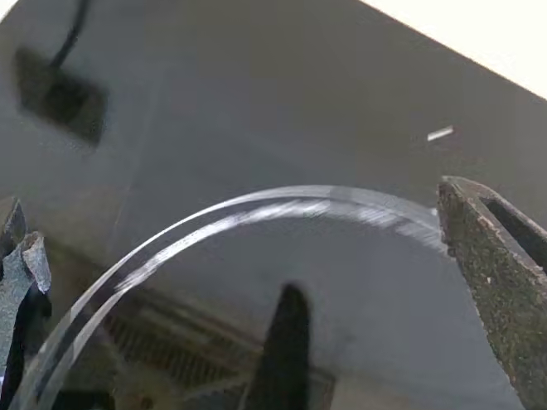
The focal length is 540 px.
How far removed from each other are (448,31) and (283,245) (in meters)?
0.11

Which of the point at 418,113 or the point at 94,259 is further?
the point at 418,113

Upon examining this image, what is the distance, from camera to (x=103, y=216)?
0.14 metres

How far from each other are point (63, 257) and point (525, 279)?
0.335 feet

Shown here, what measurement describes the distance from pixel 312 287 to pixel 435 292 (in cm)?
3.9

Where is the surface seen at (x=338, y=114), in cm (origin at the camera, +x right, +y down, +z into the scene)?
(2.0, -2.9, 17.4)

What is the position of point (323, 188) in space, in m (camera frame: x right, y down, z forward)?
(0.014, -0.005, 0.163)

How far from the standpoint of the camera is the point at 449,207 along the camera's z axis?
0.12 metres

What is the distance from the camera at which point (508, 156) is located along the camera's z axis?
7.60 inches

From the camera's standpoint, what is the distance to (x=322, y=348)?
147 millimetres

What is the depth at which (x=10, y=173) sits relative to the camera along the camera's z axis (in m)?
0.13

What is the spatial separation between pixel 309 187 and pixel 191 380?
0.216 feet

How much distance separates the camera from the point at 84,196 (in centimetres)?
13.7

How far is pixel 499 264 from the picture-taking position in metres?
0.10

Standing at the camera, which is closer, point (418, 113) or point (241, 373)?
point (241, 373)

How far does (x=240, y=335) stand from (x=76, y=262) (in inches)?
1.86

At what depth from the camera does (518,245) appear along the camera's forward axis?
101mm

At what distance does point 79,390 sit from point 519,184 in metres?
0.15

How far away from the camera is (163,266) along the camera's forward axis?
0.456 feet

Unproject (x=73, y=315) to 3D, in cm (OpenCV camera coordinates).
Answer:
(-5.0, 2.8, 12.7)
